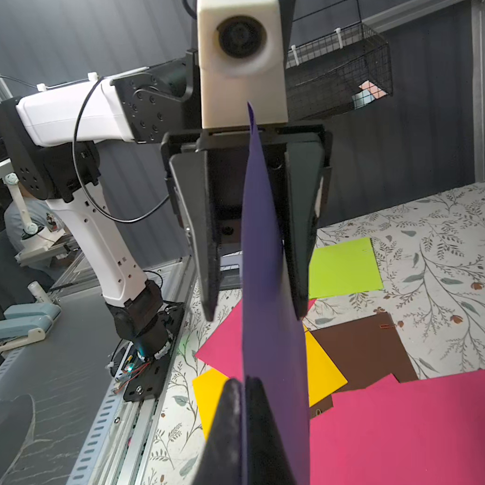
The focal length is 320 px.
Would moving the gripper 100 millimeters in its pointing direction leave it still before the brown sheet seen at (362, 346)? Yes.
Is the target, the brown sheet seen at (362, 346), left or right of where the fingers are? Right, no doubt.
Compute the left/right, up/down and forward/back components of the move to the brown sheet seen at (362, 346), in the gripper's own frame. Go 170 millimeters right, 284 millimeters down and 281 millimeters forward.
